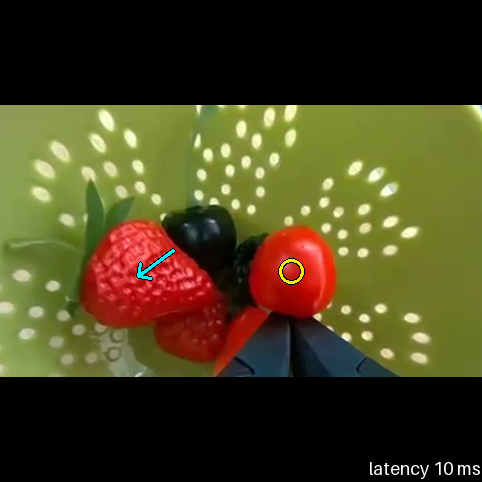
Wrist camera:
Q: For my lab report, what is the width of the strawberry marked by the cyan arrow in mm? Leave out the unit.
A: 31
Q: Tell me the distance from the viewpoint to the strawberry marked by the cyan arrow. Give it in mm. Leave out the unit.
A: 99
